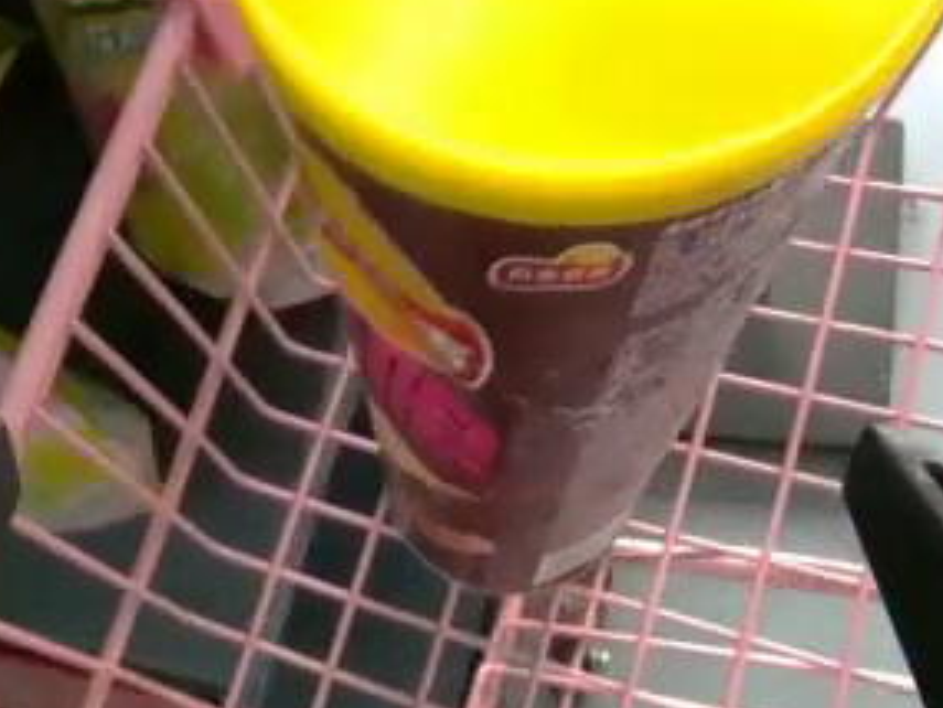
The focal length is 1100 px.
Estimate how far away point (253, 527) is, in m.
0.419
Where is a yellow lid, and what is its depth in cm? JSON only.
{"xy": [570, 61], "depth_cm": 9.8}
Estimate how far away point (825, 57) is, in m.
0.097
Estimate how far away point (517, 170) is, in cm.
9.8
